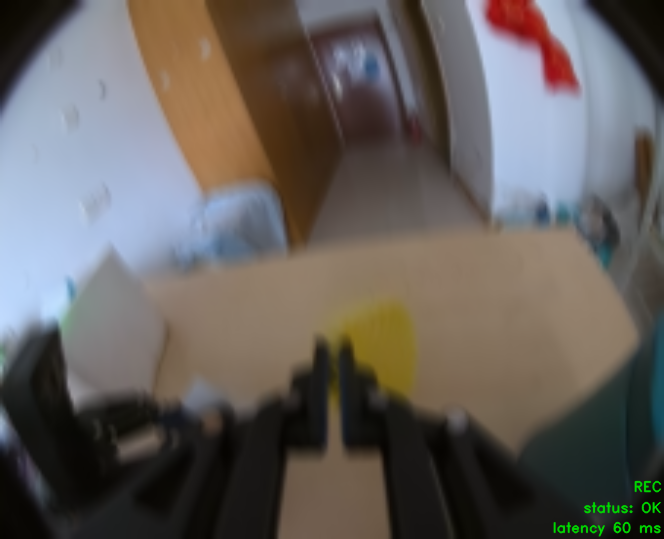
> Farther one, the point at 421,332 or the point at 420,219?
The point at 420,219.
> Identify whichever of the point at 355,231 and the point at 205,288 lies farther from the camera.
The point at 355,231.
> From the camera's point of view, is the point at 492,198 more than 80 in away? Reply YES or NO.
NO.
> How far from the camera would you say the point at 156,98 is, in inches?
Around 39.5 in.
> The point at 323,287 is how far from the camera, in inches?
Around 11.8 in.
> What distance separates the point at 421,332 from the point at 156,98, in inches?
Around 74.7 in.
